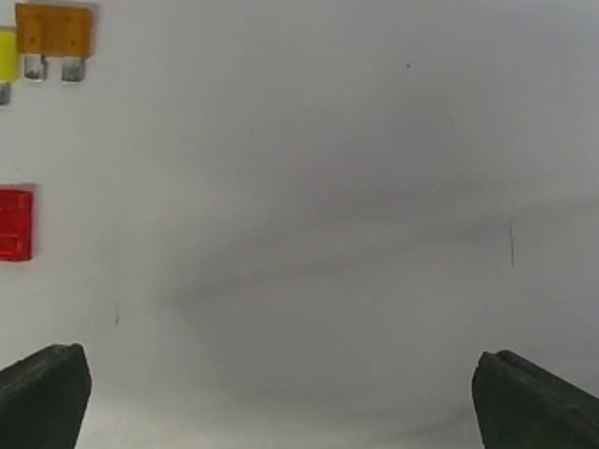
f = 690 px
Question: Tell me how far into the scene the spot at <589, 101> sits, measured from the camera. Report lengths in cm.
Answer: approx. 19.1 cm

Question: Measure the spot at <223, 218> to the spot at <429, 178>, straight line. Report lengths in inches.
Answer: approx. 2.2 in

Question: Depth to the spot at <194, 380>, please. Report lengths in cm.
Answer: approx. 18.2 cm

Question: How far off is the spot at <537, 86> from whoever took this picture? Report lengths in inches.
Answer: approx. 7.5 in

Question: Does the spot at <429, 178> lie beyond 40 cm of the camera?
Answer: no

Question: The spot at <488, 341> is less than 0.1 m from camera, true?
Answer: no

